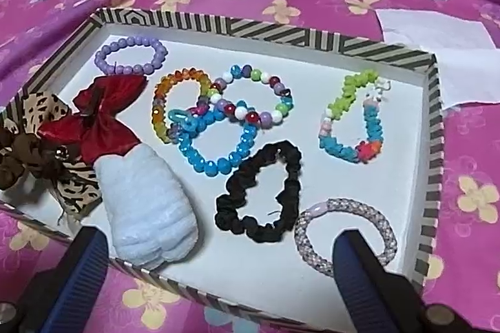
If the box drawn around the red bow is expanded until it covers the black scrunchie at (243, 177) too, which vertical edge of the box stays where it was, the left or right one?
left

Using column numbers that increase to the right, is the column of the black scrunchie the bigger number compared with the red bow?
yes

